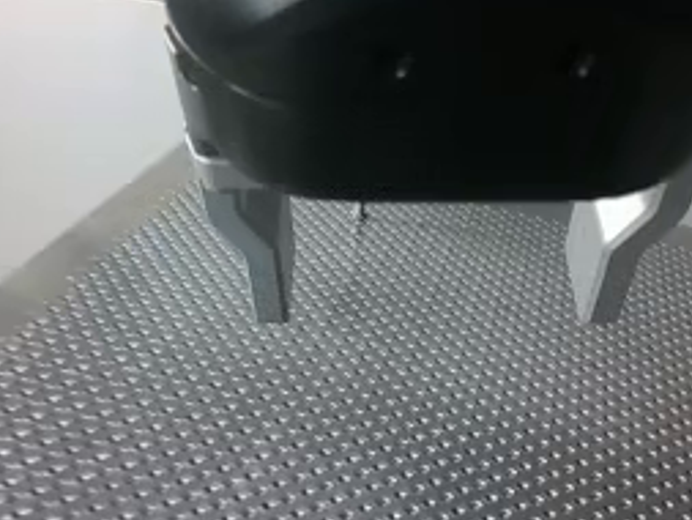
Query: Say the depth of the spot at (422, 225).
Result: 91.0cm
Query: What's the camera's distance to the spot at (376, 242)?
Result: 86.5cm
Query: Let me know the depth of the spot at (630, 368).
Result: 71.5cm
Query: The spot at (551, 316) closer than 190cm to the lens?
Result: yes
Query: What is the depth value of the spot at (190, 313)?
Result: 71.7cm
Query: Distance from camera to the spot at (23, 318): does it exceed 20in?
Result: yes
